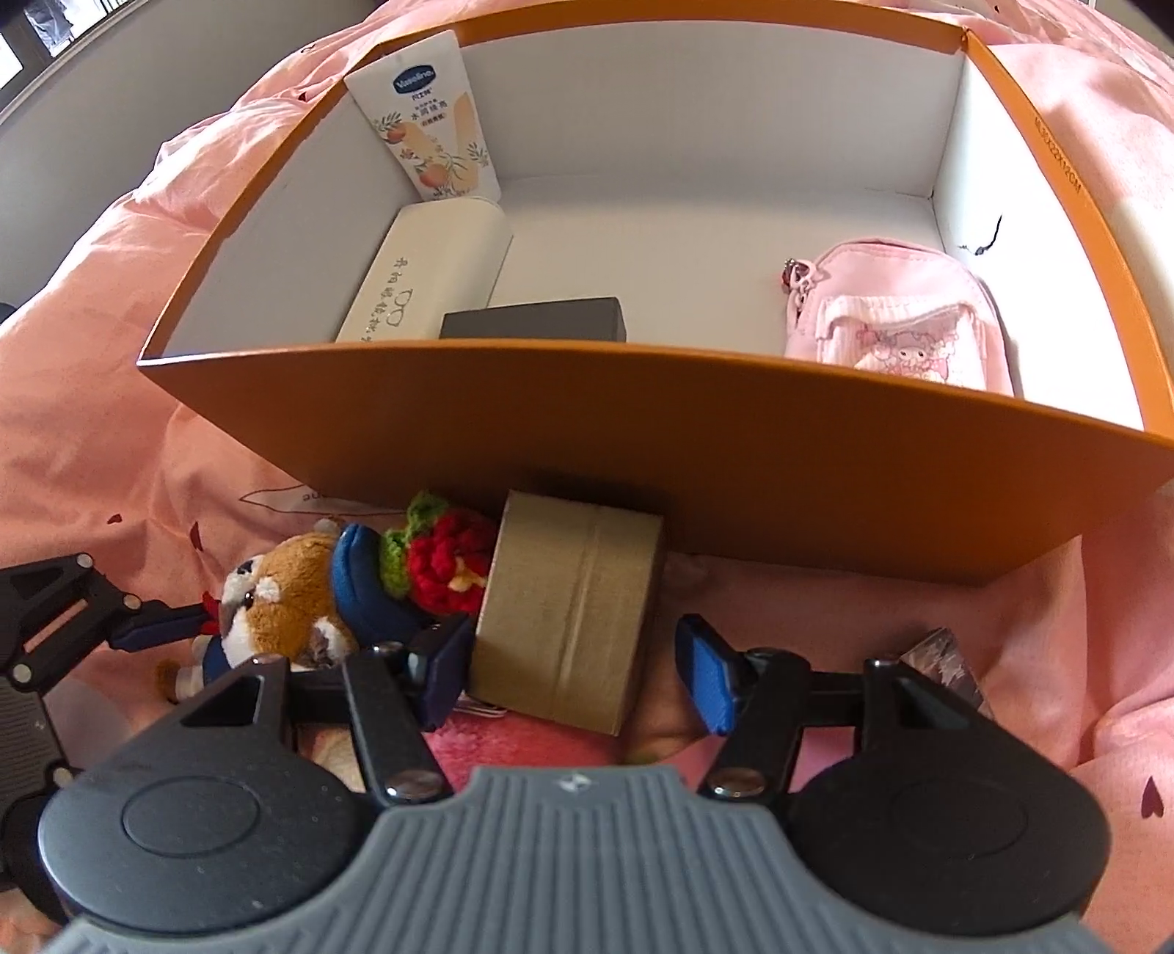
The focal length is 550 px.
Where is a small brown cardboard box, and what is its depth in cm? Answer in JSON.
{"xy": [569, 605], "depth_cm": 13.8}
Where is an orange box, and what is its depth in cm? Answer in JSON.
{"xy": [660, 432], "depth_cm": 11.4}
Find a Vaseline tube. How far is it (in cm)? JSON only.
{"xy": [428, 120], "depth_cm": 22.7}
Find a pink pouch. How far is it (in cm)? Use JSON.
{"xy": [899, 326], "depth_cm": 16.1}
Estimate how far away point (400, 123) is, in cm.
22.1
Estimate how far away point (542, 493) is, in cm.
16.3
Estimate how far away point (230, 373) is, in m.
0.129
